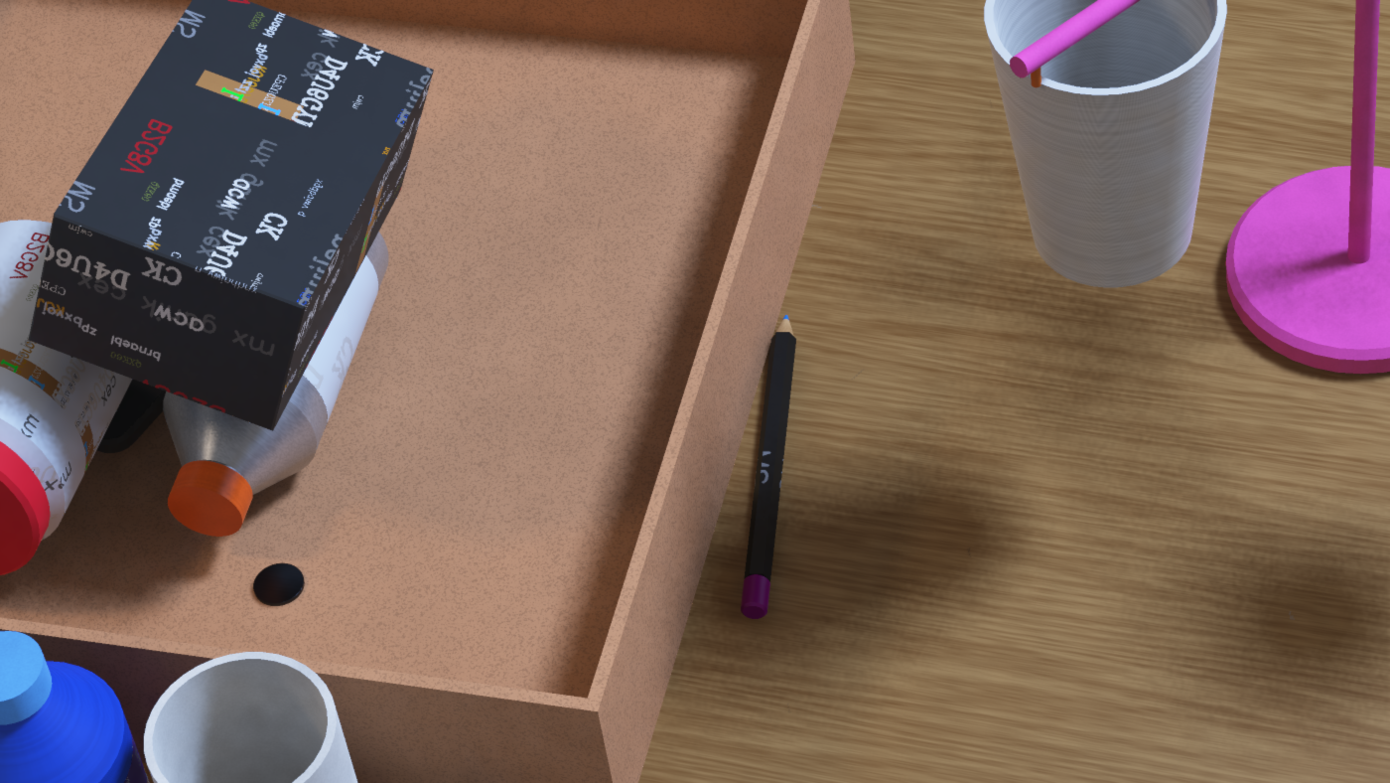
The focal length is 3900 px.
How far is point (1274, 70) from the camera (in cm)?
163.3
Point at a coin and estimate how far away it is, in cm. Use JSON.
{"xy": [278, 584], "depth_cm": 150.3}
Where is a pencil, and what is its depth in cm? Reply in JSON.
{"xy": [768, 473], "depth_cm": 150.7}
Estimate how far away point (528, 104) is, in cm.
166.2
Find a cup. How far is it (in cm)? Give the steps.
Position in the image: (1111, 143)
Opposite edges: (1012, 144), (1205, 144)
Apparent span = 1205 - 1012 = 193 px
Physical span ≈ 6.6 cm
Depth = focal length × physical span / apparent span = 3900 × 6.6 / 193 = 133.4 cm
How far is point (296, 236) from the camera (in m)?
1.432
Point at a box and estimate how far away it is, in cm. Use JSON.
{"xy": [229, 208], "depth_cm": 143.4}
